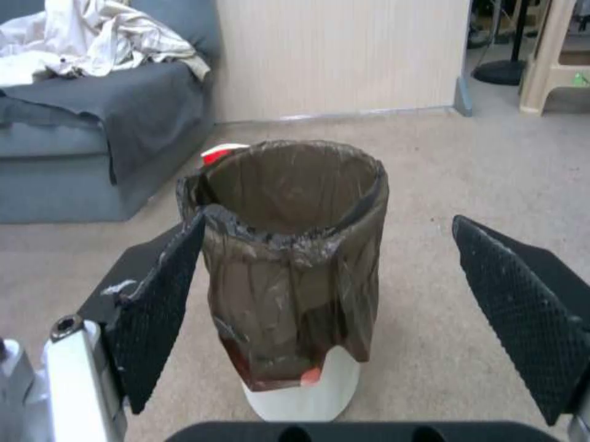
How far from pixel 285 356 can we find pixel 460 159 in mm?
930

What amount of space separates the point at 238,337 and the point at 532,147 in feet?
3.790

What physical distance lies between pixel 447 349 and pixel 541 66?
48.99 inches

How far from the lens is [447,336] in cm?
49.9

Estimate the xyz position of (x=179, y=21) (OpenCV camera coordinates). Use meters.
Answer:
(-0.464, -0.613, 1.209)

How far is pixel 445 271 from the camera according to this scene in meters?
0.618

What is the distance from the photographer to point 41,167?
82.8 centimetres

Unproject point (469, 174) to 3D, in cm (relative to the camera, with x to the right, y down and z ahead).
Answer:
(54.0, -11.6, 92.8)

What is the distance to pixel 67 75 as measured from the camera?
3.104 ft

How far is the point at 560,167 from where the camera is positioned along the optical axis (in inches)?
35.75

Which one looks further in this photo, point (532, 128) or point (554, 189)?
point (532, 128)

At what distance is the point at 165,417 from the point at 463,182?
2.885 ft

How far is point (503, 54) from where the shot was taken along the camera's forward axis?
2.179m

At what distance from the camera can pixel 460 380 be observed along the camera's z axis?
43.9cm

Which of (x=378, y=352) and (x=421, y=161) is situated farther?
(x=421, y=161)

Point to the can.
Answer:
(292, 271)

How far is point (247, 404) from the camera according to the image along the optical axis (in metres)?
0.440

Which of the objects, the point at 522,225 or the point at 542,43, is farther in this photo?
the point at 542,43
